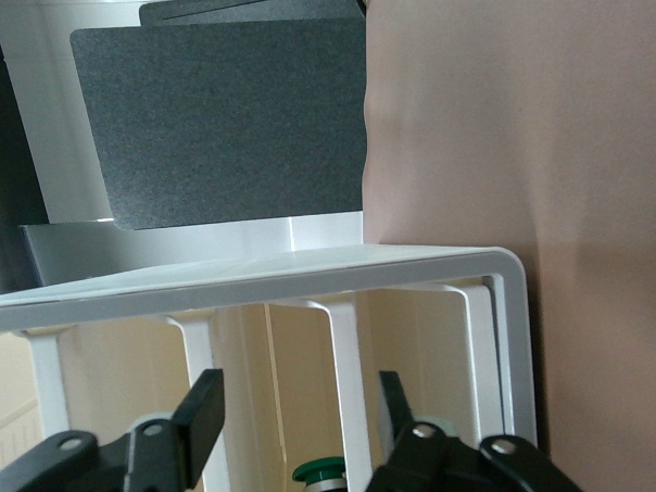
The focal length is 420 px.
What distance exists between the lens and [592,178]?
6.12 inches

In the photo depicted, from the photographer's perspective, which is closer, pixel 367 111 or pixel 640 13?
pixel 640 13

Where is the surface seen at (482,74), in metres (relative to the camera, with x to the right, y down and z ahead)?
(0.086, -0.095, 0.233)

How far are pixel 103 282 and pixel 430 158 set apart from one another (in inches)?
9.82

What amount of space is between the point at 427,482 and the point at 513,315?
5.04 inches

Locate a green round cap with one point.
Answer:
(324, 472)

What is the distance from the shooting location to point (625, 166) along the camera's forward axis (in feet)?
0.46

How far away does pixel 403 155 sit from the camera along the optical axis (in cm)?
39.9

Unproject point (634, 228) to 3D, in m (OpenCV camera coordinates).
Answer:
(0.101, -0.006, 0.138)

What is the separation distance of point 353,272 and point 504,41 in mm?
137

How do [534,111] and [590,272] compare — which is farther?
[534,111]

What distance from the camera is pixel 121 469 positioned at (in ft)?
0.34

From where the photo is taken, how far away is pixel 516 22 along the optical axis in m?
0.20

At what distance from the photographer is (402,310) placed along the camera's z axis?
22.4 centimetres

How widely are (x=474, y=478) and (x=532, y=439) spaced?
11.8cm

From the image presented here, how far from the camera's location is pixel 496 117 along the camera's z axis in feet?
0.73

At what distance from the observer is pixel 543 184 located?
0.18 meters

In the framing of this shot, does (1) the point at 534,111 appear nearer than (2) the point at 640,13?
No
